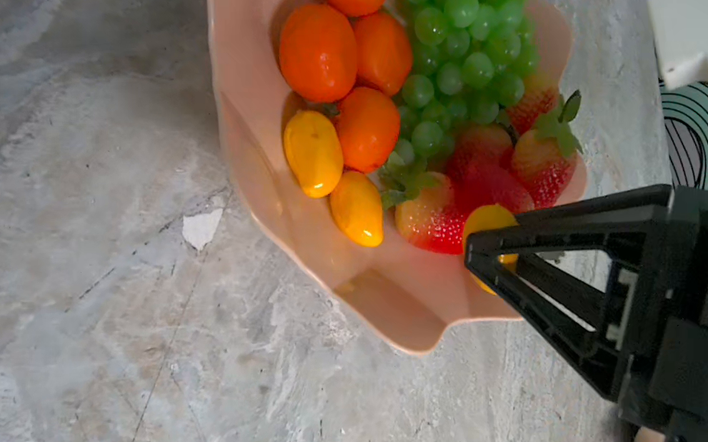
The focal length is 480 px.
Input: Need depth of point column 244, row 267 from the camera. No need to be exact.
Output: 246 mm
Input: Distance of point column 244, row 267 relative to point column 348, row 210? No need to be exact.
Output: 57 mm
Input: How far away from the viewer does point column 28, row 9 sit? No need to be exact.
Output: 212 mm
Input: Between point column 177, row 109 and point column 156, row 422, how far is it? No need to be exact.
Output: 130 mm
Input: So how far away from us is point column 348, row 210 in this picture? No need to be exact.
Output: 238 mm
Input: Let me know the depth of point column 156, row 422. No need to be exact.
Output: 220 mm
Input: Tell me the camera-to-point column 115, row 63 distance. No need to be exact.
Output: 226 mm
